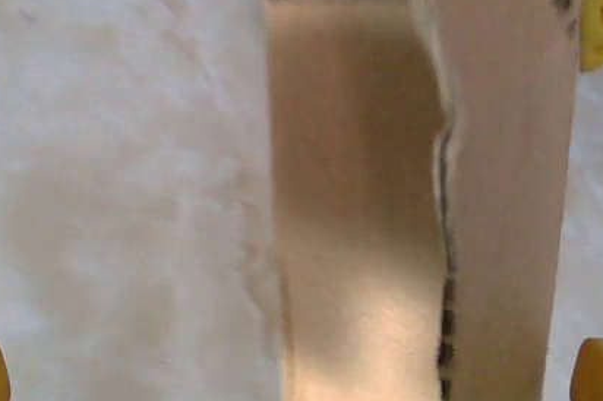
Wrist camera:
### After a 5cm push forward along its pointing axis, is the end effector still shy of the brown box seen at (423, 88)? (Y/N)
N.

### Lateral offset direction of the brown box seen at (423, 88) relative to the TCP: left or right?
right

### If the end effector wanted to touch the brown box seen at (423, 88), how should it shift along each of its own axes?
2.1cm right, 4.1cm up, 2.0cm forward.

